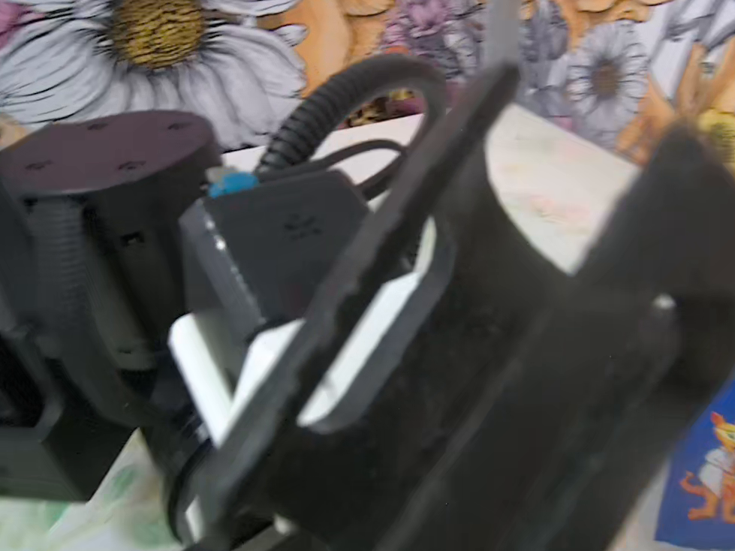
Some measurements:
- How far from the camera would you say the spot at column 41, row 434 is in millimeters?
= 194
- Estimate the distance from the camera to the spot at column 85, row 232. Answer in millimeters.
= 156
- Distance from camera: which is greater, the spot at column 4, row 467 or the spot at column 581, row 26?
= spot at column 581, row 26
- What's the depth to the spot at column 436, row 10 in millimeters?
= 671
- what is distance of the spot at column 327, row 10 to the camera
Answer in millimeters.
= 625
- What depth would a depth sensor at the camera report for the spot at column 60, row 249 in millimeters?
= 157
